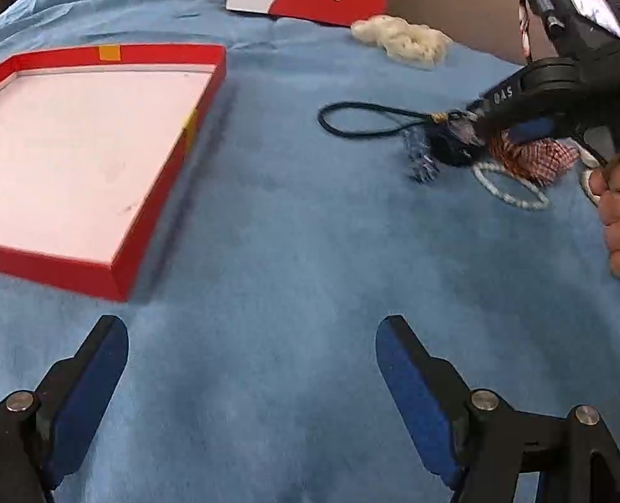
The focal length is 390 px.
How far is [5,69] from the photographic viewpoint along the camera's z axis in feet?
0.967

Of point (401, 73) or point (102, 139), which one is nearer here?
point (102, 139)

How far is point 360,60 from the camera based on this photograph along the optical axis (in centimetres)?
39.3

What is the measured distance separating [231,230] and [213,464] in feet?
0.417

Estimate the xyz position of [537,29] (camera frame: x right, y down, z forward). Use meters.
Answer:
(0.422, -0.371, 0.519)

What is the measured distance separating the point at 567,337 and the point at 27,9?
852 millimetres

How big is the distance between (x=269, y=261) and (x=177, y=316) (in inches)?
2.26

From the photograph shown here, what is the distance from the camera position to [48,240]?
185mm

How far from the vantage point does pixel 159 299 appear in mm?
178

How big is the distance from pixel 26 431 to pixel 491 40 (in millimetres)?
738

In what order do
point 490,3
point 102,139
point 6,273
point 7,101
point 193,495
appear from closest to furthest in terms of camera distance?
point 193,495 → point 6,273 → point 102,139 → point 7,101 → point 490,3

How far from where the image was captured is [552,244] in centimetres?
24.8

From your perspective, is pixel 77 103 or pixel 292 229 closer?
pixel 292 229

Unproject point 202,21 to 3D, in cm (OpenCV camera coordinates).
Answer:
(-14.0, -31.8, 45.4)

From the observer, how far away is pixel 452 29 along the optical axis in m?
0.552

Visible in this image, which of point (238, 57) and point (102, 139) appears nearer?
point (102, 139)

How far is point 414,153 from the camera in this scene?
284mm

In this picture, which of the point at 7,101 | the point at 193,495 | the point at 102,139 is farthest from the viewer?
the point at 7,101

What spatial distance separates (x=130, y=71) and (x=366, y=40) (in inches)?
11.33

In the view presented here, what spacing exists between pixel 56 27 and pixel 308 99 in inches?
18.02

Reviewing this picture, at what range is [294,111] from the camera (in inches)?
12.16

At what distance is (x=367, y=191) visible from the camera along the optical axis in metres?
0.256

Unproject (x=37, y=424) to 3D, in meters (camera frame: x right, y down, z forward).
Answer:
(-0.054, 0.038, 0.060)
